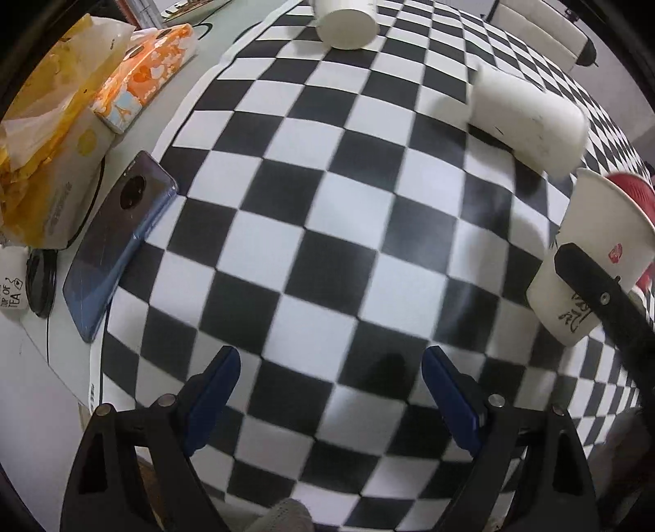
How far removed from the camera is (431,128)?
0.678 ft

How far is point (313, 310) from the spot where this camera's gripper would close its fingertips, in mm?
59

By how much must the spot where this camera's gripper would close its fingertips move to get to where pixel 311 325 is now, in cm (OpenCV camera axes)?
(-1.3, 0.2, 5.6)

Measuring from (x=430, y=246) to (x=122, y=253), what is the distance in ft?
0.958

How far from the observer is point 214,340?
7.26 inches

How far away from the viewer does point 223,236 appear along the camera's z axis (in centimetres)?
19.4

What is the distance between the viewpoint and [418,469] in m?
0.169

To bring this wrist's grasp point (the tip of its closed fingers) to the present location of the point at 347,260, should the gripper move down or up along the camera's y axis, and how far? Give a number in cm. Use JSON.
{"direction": "up", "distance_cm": 4.7}

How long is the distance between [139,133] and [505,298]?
0.457 metres

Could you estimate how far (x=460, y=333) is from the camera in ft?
0.605

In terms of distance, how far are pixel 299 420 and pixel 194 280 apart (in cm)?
14.5

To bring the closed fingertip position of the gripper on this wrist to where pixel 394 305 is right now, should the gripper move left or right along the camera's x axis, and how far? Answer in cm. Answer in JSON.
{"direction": "right", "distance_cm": 5.0}

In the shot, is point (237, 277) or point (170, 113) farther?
point (170, 113)

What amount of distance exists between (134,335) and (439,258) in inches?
11.40

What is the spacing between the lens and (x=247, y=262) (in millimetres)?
192

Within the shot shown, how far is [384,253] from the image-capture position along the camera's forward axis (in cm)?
19.2

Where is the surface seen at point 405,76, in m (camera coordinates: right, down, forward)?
(0.090, -0.237, 0.216)

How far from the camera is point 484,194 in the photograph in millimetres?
199

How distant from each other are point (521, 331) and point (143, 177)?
1.362ft

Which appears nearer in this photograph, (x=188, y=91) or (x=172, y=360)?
(x=172, y=360)

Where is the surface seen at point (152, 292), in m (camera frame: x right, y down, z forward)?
(-0.164, 0.016, 0.189)

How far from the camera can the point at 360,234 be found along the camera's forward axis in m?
0.194

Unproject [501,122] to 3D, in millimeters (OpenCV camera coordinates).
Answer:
(171, -153, 170)

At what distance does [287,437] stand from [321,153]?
0.807 feet

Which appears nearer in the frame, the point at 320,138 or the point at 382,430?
the point at 382,430
